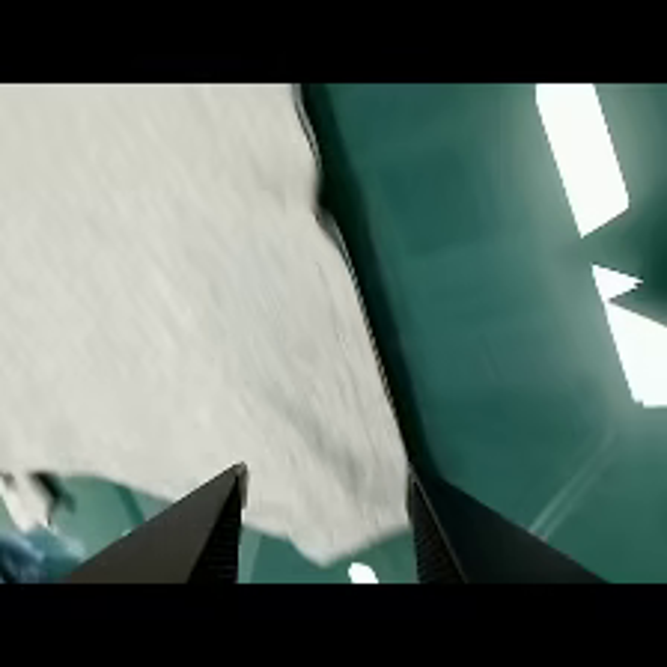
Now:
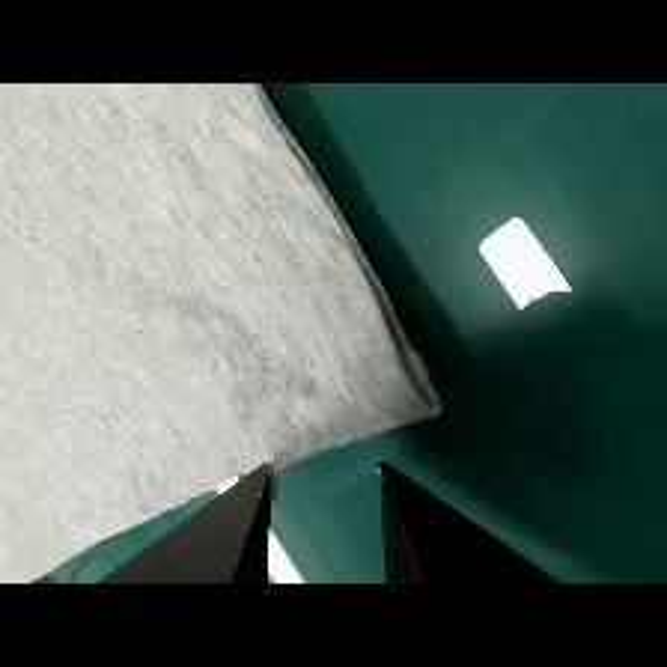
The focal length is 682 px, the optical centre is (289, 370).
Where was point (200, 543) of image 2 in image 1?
on the gripper
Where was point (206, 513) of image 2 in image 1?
on the gripper
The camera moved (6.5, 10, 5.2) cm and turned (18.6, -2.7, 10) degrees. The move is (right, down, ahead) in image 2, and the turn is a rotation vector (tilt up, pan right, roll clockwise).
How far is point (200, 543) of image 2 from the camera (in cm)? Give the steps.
Match in image 1: it moves with the camera, so can't triangulate
Depth ≈ 14.4 cm
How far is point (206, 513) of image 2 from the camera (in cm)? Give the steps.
Match in image 1: it moves with the camera, so can't triangulate
Depth ≈ 16.0 cm
